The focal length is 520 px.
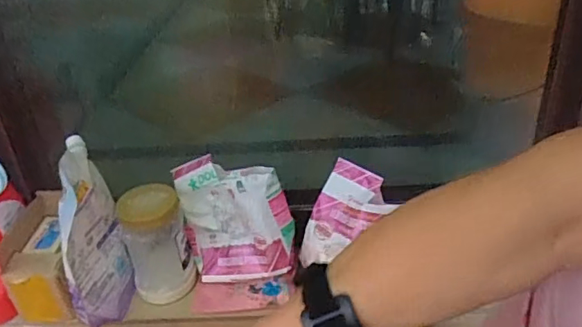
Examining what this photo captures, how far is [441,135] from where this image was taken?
1204mm

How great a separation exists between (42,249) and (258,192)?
37.5 cm

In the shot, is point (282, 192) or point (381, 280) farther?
point (282, 192)

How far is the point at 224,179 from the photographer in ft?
2.654

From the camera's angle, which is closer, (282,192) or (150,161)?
(282,192)

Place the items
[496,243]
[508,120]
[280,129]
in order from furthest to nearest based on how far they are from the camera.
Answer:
[280,129], [508,120], [496,243]

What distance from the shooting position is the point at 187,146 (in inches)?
49.61

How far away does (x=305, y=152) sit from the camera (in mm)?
1204

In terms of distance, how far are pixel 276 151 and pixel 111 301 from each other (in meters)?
0.530

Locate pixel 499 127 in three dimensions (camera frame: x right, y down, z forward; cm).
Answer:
(46.6, -8.1, 115.6)

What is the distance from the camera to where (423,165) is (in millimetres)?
1171

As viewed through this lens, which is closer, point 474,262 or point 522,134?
point 474,262

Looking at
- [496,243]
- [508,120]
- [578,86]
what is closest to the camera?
[496,243]

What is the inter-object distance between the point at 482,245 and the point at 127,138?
104.9cm

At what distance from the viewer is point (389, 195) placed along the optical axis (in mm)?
874

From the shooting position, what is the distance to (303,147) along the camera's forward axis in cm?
121.7

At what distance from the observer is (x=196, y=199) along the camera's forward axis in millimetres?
848

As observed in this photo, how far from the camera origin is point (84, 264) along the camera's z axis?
0.784 meters

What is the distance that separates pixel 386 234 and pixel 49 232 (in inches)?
28.13

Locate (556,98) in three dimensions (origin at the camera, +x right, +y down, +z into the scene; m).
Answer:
(0.399, -0.098, 0.779)

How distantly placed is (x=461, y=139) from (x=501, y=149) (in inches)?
3.73

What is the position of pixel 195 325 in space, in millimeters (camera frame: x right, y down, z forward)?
(-152, 259, 828)

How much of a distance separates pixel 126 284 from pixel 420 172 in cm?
67.3
